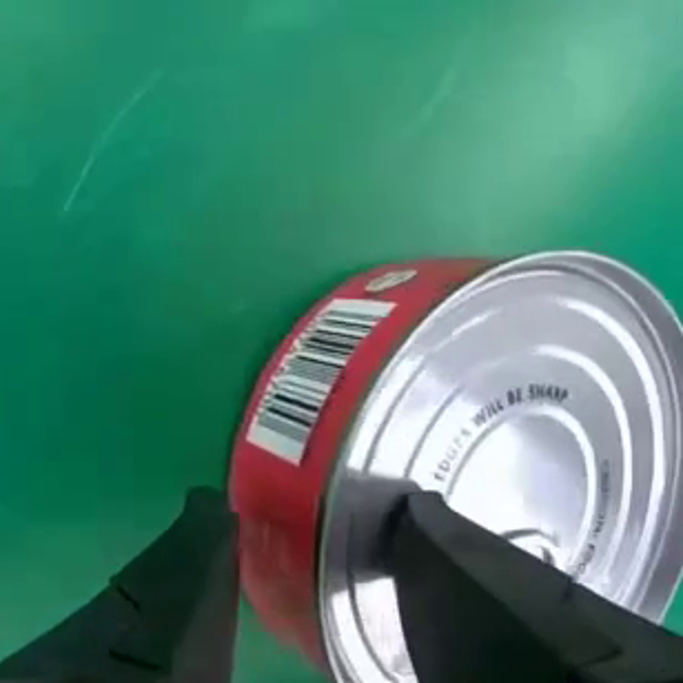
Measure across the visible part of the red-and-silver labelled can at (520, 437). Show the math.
Physical size ≈ 8.4 cm
Opposite edges: (259, 613), (682, 329)
Apparent size = √((682 - 259)² + (613 - 329)²) = 509 px
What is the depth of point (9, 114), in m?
0.094
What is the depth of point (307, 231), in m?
0.121
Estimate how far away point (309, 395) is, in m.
0.104
